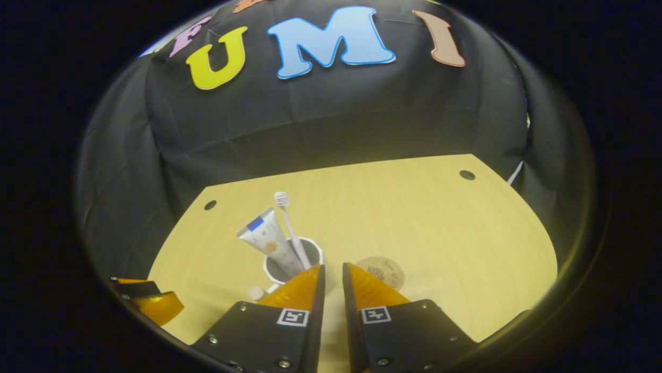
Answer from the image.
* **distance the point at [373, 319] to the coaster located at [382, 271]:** 21 centimeters
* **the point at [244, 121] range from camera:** 53 centimeters
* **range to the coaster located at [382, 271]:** 24 centimeters
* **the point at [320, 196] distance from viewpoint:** 48 centimeters
